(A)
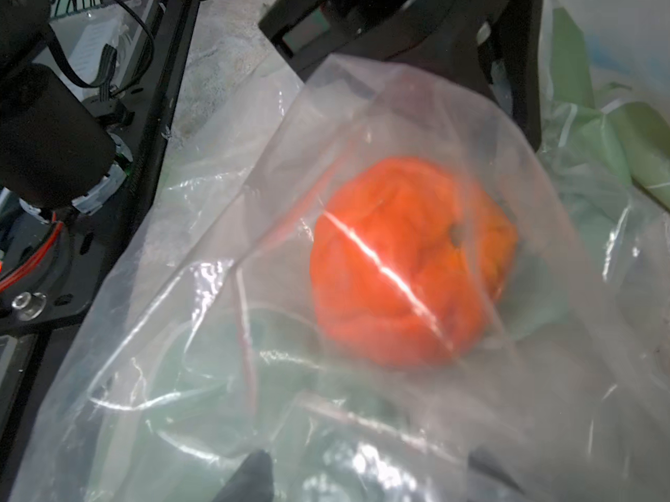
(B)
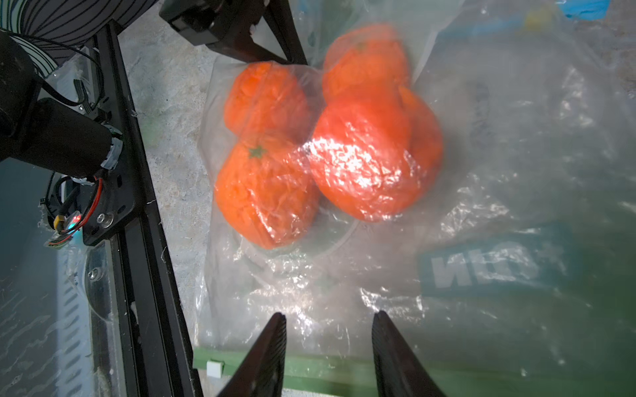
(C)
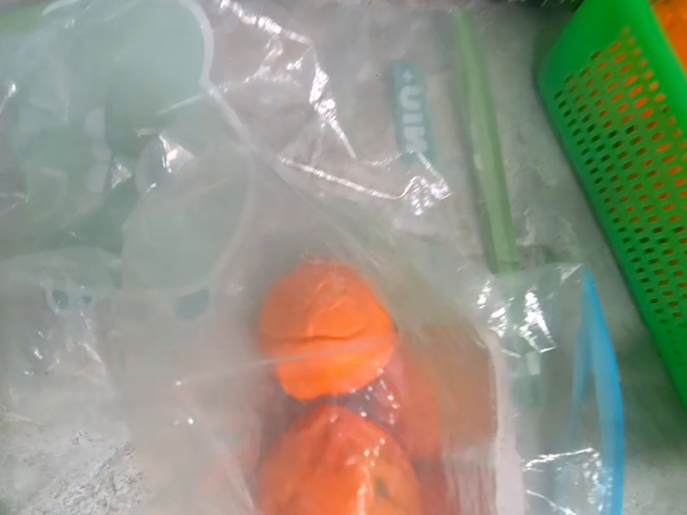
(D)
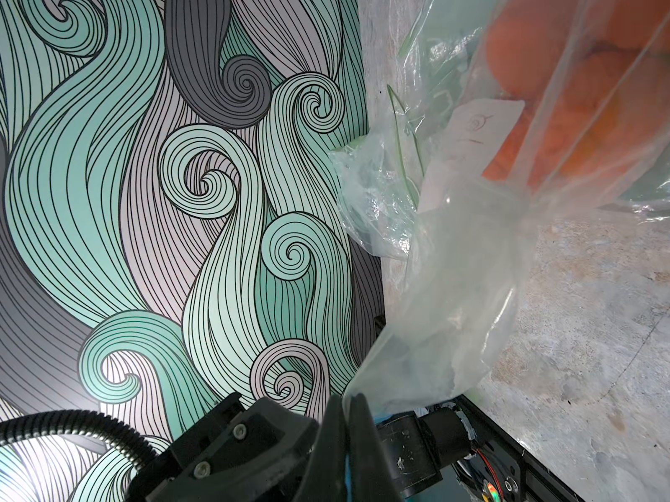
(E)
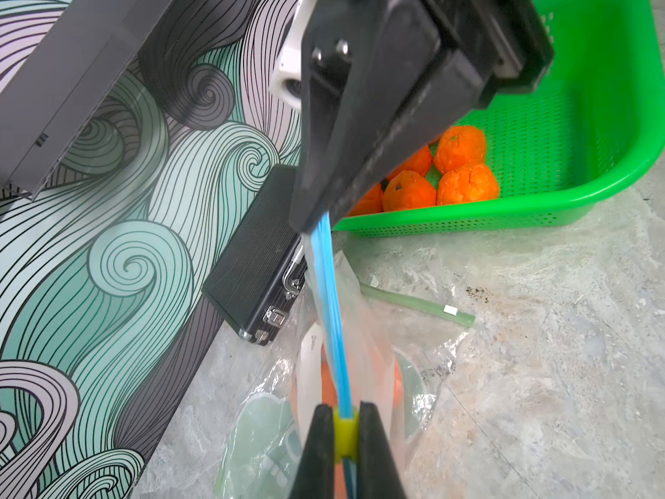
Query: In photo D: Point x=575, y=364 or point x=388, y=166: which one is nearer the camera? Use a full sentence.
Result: Of point x=575, y=364 and point x=388, y=166, the one in front from the camera's view is point x=575, y=364.
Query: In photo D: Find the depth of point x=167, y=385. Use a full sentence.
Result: Point x=167, y=385 appears at a camera distance of 56.7 cm.
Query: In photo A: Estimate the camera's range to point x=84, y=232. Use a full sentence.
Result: From the lens, point x=84, y=232 is about 22.4 cm away.
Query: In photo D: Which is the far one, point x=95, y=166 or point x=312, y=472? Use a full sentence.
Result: Between point x=312, y=472 and point x=95, y=166, the one that lies farther from the camera is point x=95, y=166.
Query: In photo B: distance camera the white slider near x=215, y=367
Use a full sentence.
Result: Looking through the camera, the white slider near x=215, y=367 is about 15.2 cm away.
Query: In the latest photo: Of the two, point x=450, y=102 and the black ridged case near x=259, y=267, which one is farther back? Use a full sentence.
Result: Depth comparison of point x=450, y=102 and the black ridged case near x=259, y=267: the farther is the black ridged case near x=259, y=267.
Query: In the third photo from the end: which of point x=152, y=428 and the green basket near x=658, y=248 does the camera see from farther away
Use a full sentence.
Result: Checking point x=152, y=428 against the green basket near x=658, y=248, the farther from the camera turns out to be the green basket near x=658, y=248.
